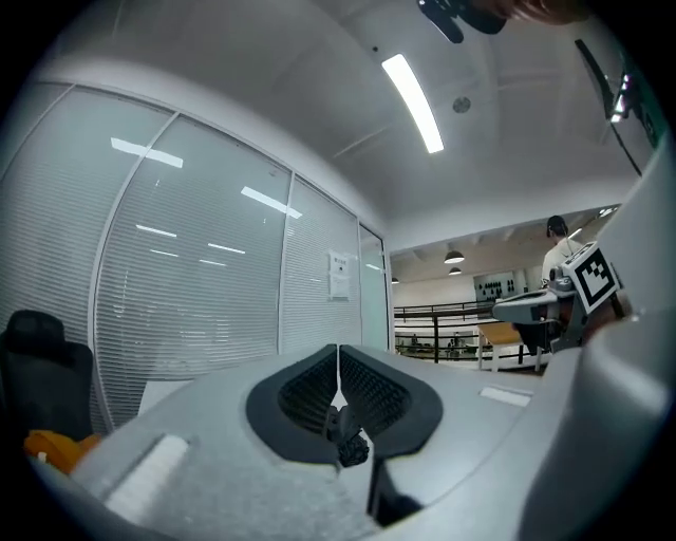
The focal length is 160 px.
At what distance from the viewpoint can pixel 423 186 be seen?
2.827m

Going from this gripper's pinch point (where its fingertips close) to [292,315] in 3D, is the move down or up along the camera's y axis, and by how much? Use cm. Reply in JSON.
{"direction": "down", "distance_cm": 30.5}

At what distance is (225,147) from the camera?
88.6cm

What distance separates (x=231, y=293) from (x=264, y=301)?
229mm

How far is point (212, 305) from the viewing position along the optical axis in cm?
76.4

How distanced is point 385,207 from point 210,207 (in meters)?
3.237

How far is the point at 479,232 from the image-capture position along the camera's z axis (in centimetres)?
207.5

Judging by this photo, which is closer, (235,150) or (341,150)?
(235,150)

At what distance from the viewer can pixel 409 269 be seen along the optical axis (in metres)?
4.456

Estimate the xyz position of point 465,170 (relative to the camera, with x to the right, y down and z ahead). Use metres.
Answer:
(2.426, -1.858, 2.240)

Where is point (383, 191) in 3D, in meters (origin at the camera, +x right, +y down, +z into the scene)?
(1.013, -1.656, 3.147)

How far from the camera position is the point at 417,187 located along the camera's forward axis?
2891 millimetres

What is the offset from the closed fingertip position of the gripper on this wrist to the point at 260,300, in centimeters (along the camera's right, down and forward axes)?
(-52.1, 16.0, 89.4)

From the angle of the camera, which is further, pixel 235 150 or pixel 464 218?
pixel 464 218

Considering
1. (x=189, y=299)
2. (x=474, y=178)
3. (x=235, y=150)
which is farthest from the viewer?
(x=474, y=178)

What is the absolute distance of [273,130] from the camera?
124.7cm

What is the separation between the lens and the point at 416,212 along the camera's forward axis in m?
2.857

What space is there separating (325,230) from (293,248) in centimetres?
50.5

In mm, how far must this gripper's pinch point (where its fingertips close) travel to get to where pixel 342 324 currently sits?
1616

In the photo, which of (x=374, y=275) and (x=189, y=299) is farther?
(x=374, y=275)

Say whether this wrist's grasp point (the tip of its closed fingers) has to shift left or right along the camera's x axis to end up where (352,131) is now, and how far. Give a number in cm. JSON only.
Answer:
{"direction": "right", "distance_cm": 21.8}

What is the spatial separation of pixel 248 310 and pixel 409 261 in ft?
14.794

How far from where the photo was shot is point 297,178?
144.3 centimetres

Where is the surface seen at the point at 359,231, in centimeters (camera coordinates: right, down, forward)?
(33.1, -53.3, 224.2)

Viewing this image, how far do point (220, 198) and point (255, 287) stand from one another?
25.36 inches

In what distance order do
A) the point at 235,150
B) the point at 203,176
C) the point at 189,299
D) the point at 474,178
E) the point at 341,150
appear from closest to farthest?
the point at 189,299, the point at 203,176, the point at 235,150, the point at 341,150, the point at 474,178

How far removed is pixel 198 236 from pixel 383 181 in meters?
3.112
